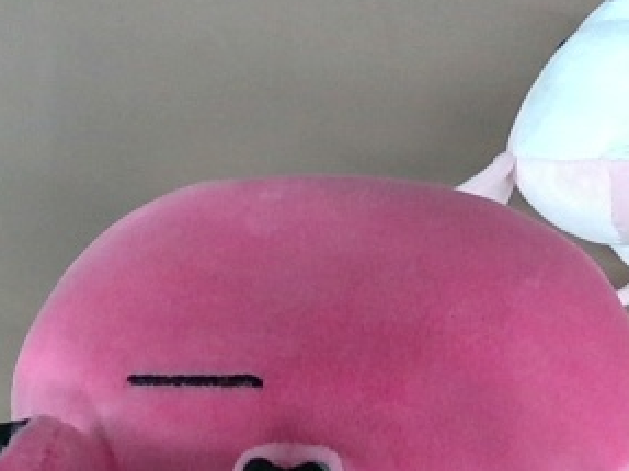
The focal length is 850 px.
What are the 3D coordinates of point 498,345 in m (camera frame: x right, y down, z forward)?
(0.044, 0.026, 0.199)

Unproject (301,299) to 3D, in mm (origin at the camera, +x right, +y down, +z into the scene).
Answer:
(-3, 15, 206)

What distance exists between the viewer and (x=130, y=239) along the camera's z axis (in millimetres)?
230

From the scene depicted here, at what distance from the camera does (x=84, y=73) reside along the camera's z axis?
2.391ft

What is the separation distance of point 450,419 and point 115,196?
23.32 inches

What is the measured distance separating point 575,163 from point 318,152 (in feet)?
0.95

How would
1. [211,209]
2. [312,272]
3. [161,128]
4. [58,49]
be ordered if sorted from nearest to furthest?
[312,272], [211,209], [161,128], [58,49]

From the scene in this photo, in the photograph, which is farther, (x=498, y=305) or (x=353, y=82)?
(x=353, y=82)

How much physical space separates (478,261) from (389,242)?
0.02 meters

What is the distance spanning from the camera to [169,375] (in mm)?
196

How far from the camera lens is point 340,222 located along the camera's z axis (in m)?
0.23

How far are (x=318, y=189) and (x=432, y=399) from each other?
7.8cm

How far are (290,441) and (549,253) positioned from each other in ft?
0.29

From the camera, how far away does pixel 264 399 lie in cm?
18.8

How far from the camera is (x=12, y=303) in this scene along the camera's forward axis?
84.7cm

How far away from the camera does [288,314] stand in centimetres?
20.3

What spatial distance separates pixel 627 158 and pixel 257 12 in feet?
1.16

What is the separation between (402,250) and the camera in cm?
21.9

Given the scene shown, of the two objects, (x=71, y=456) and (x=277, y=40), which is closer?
(x=71, y=456)

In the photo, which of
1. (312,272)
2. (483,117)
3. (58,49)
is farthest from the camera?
(58,49)

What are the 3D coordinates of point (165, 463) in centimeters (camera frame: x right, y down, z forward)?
(-3.3, 5.0, 18.8)

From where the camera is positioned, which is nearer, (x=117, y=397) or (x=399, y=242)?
(x=117, y=397)

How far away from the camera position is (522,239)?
227 mm
